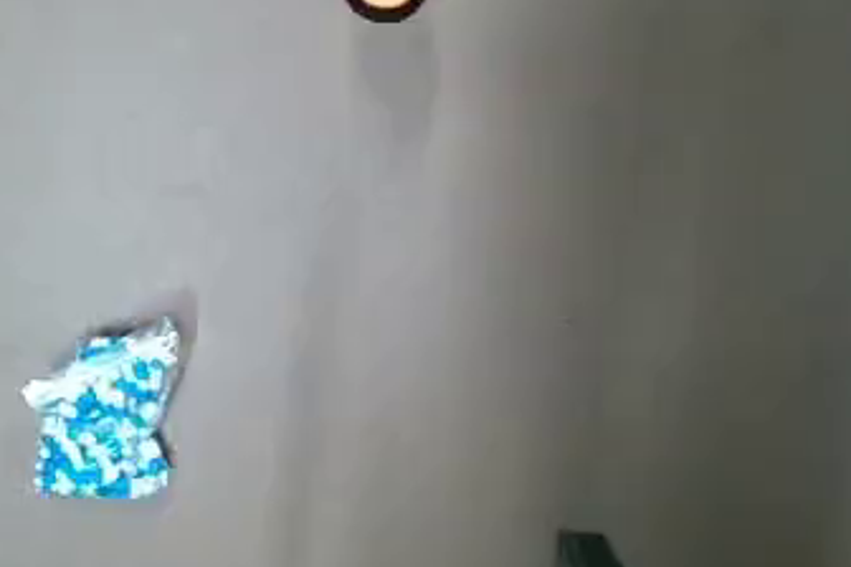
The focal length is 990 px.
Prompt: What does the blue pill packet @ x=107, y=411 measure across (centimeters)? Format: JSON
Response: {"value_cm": 8.1}

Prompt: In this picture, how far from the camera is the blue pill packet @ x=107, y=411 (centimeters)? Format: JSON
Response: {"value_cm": 60.3}

